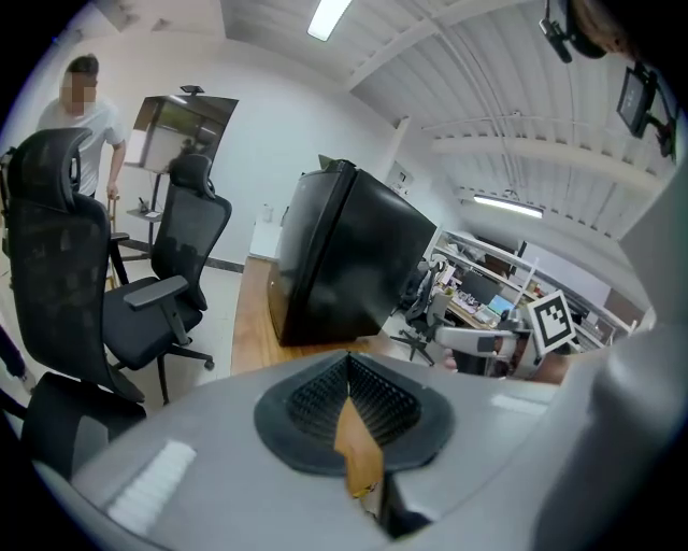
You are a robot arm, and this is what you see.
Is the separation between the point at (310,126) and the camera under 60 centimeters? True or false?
False.
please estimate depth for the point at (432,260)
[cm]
162 centimeters.
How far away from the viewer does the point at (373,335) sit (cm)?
61 centimeters.
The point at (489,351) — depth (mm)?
143 millimeters.
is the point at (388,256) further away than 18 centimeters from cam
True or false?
True.
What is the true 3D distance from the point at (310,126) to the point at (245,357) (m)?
2.22 meters.
